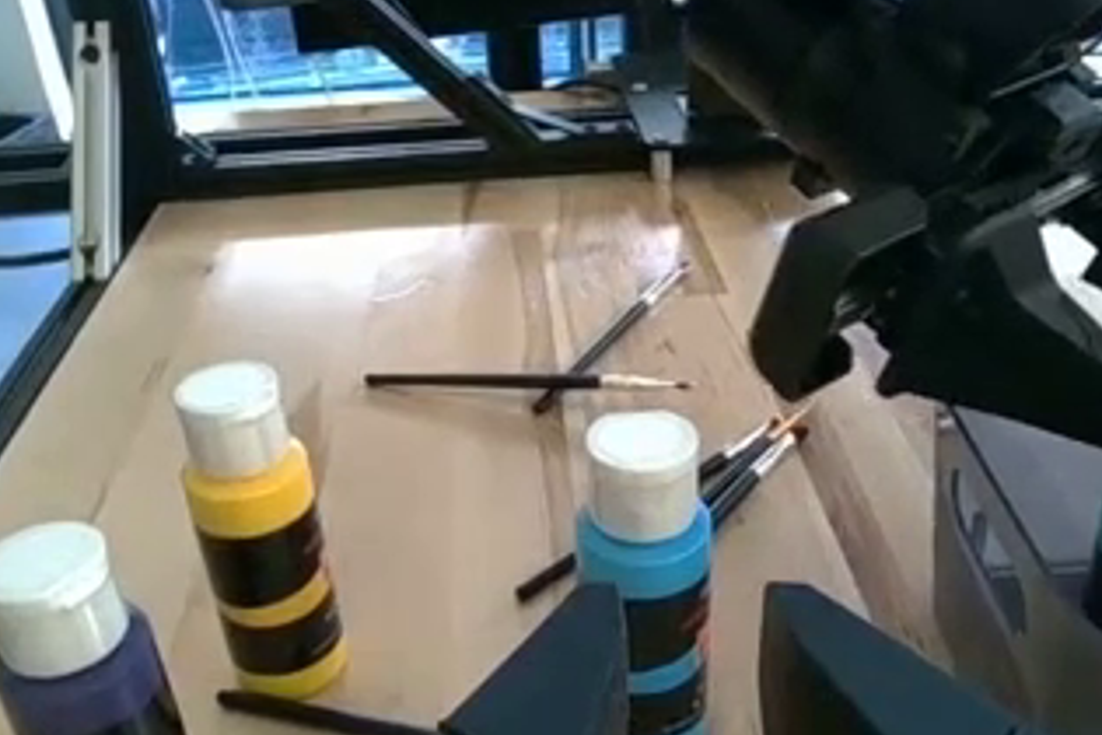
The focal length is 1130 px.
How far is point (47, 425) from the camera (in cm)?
47.4
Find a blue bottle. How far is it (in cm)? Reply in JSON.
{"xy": [641, 526], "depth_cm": 26.6}
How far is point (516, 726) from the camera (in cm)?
7.3
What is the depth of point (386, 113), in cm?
77.3
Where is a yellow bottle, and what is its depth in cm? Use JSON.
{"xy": [246, 477], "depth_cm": 29.7}
